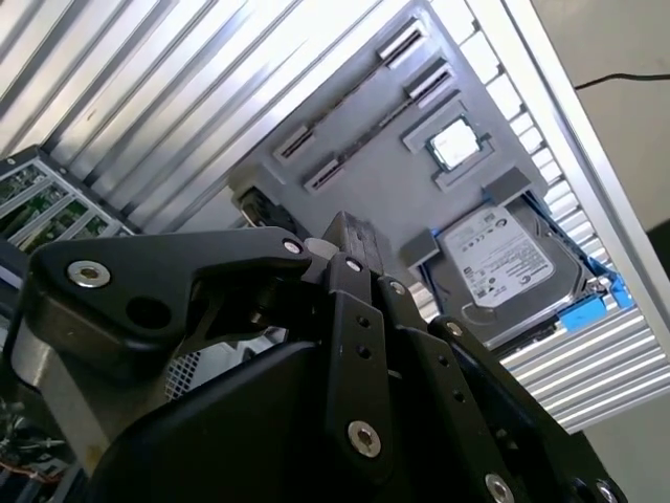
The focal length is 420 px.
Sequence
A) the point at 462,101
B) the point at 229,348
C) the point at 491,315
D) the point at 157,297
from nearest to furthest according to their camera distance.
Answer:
the point at 157,297 → the point at 491,315 → the point at 462,101 → the point at 229,348

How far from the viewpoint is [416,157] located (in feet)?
1.171

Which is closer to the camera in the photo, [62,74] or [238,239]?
[238,239]

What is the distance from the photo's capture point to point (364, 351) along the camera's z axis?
8.4cm

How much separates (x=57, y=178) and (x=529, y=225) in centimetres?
39.1

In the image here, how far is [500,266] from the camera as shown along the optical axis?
31.1cm

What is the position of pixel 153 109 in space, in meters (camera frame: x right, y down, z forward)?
(-0.149, -0.116, 0.338)

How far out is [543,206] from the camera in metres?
0.335

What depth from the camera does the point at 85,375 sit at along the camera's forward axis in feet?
0.209

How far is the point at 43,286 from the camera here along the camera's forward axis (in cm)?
6.2

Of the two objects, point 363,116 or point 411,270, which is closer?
point 363,116

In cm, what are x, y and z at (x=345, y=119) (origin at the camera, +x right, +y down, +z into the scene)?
(1.0, -10.7, 33.8)

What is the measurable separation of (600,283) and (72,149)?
1.373 feet

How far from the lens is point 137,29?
309 millimetres

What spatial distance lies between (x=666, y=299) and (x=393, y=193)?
33.8 cm

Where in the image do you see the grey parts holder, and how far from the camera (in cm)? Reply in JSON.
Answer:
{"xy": [365, 199], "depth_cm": 37.5}

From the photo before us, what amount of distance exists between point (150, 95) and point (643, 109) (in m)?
1.258

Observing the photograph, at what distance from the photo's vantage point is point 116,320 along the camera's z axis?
0.062 metres
